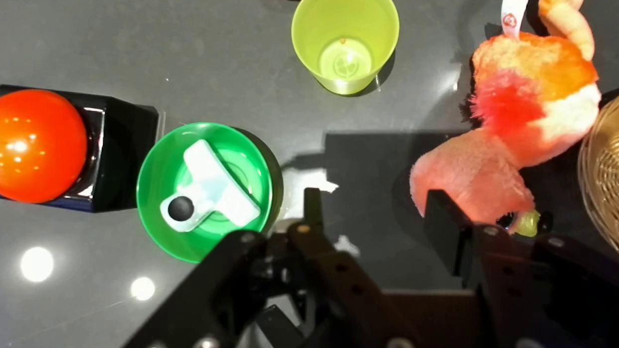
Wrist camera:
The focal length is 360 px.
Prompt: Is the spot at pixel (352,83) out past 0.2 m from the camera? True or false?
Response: true

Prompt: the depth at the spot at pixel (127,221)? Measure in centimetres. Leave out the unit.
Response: 37.1

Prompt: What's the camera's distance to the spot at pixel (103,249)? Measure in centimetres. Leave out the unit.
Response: 37.4

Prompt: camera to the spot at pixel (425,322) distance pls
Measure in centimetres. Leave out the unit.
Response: 8.4

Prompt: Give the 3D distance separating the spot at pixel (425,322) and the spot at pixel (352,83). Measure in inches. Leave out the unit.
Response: 8.7

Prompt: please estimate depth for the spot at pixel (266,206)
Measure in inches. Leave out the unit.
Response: 12.4

